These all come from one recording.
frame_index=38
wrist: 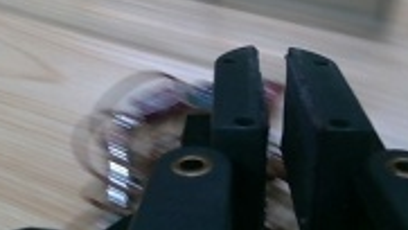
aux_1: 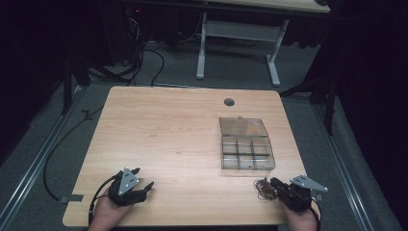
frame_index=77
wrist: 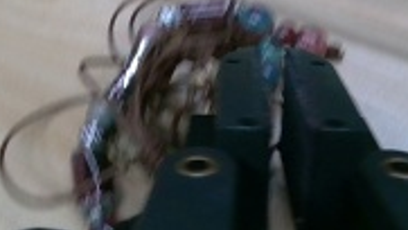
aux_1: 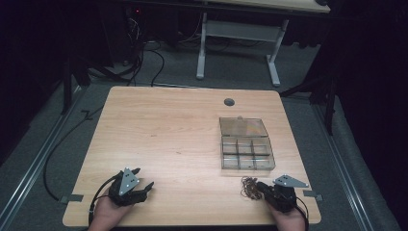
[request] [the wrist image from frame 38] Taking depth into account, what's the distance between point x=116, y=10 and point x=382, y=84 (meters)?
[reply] 0.096 m.
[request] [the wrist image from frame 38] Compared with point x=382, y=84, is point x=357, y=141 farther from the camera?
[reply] Nope.
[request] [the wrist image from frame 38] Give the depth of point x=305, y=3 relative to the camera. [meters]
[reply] 0.165 m.
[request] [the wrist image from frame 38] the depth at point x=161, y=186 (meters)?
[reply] 0.068 m.
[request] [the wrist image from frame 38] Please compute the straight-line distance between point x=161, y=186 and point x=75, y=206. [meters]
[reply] 0.079 m.
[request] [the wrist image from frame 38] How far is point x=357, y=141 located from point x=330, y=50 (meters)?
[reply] 0.085 m.
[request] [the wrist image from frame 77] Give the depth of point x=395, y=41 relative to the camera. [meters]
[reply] 0.127 m.
